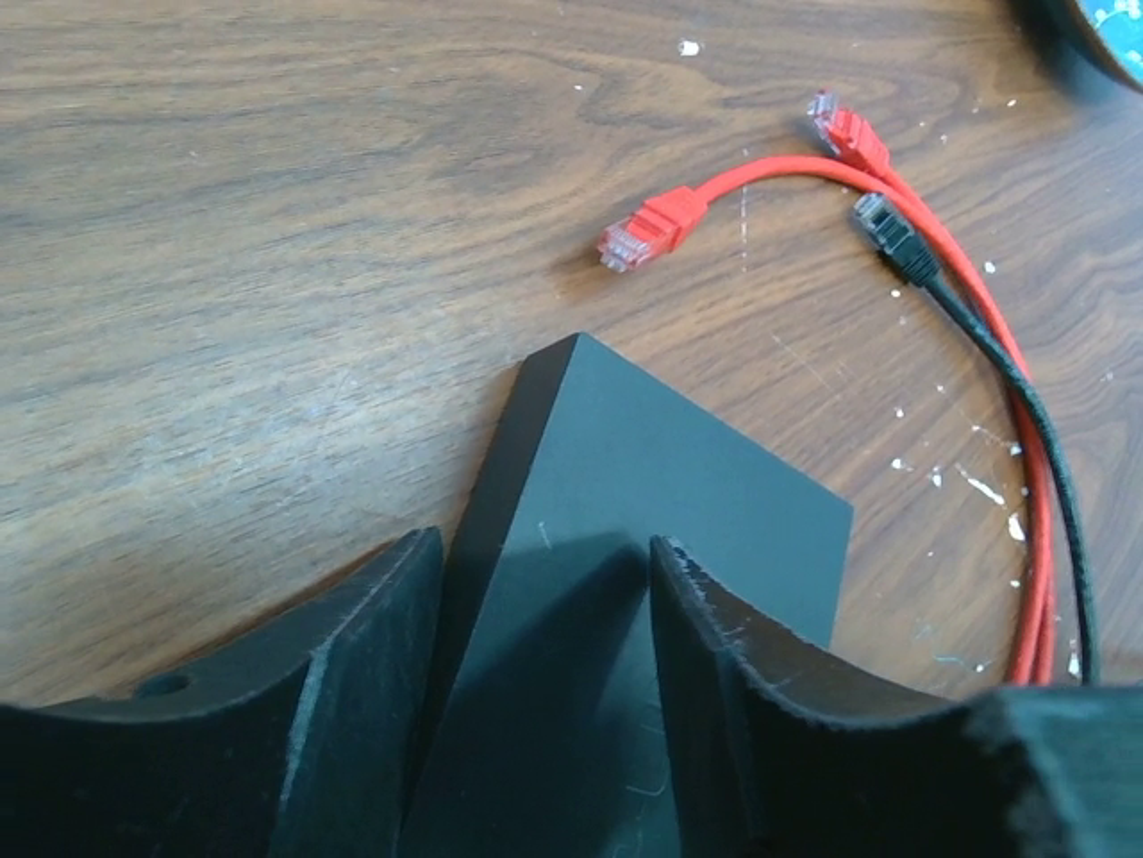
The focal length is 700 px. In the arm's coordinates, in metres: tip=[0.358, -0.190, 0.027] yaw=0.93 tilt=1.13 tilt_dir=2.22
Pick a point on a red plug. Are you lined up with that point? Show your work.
Red plug: pixel (668, 215)
Spot straight below the gripper: (544, 549)
Error right in the image ≈ 0.035 m
Error up in the image ≈ 0.089 m
Image right, in the arm's axes = (cos(yaw), sin(yaw)) = (cos(0.93), sin(0.93)) = (0.598, 0.802)
Image up, in the arm's axes = (-sin(yaw), cos(yaw)) = (-0.802, 0.598)
Move = error right × image right + error up × image up = 0.035 × (0.598, 0.802) + 0.089 × (-0.802, 0.598) = (-0.050, 0.081) m
Goal = tip + move = (0.358, -0.190) + (-0.050, 0.081) = (0.308, -0.109) m
Length of the move = √((-0.050)² + 0.081²) = 0.095 m
Lined up (within 0.02 m)? 0.095 ≥ 0.02, so no
